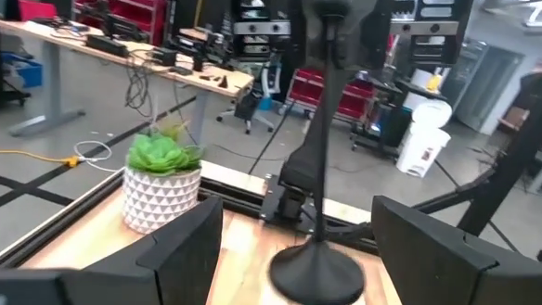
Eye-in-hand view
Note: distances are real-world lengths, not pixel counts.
The segment joining the spot at pixel (2, 228) and the spot at pixel (37, 7) has a length of 1.54 m.
The straight-line distance between the spot at pixel (445, 297) and the spot at pixel (451, 158) is 4.87 m.
The spot at pixel (445, 297) lies at roughly 0.07 m from the camera.
Between the spot at pixel (2, 228) and the spot at pixel (82, 111), the nearer to the camera turns out to be the spot at pixel (2, 228).
As the crow flies, the spot at pixel (82, 111) to the spot at pixel (162, 132) is 2.81 m.
From the lens, the spot at pixel (451, 158) is about 4.23 m away.
The distance between the lens and the spot at pixel (162, 132) is 0.54 m.
